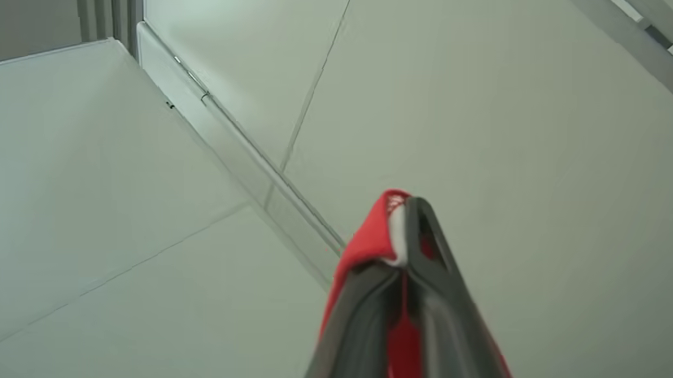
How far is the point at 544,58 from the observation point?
538mm

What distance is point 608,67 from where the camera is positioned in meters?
0.494

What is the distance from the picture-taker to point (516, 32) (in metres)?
0.550

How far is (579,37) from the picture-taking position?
502 mm

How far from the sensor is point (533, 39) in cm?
53.8

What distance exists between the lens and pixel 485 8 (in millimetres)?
567
